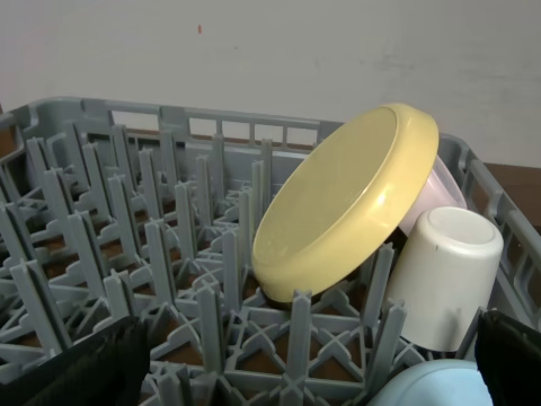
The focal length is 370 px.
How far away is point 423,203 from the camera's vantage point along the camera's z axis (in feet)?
0.975

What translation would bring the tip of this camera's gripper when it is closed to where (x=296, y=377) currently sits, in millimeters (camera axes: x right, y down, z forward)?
(9, 80, 144)

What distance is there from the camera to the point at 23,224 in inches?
11.63

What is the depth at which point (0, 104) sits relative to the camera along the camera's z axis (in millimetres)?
672

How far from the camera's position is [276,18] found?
53.0 cm

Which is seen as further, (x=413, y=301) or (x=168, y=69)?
(x=168, y=69)

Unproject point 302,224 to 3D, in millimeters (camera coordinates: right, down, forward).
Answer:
(23, 15, 254)

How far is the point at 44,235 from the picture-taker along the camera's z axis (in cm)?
37.5

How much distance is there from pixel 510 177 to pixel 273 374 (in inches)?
19.63

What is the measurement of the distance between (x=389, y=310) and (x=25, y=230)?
0.892ft

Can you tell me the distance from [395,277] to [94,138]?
15.84 inches

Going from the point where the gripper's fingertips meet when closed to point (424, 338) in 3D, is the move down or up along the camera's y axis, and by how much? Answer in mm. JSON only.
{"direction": "down", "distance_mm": 62}

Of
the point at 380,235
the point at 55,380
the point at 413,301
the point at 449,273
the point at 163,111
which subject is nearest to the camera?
the point at 55,380

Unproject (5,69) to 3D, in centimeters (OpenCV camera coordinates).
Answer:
(-42.9, -21.7, 63.9)

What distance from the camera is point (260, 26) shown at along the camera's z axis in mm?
539

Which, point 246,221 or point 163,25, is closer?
point 246,221

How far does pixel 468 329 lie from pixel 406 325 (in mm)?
41

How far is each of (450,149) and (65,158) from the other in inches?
18.10

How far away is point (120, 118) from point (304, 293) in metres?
0.401

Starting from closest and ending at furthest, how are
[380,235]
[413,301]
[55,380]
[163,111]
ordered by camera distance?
1. [55,380]
2. [380,235]
3. [413,301]
4. [163,111]

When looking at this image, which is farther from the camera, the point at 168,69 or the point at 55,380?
the point at 168,69

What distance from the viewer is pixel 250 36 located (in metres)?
0.548

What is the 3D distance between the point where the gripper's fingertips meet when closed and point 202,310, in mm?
133

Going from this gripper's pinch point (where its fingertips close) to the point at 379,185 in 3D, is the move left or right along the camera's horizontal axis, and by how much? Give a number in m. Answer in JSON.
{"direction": "right", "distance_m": 0.053}

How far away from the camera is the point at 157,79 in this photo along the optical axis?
23.80 inches

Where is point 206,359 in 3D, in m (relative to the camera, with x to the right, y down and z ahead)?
(-0.040, 0.100, 0.238)

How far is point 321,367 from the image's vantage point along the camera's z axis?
0.256 m
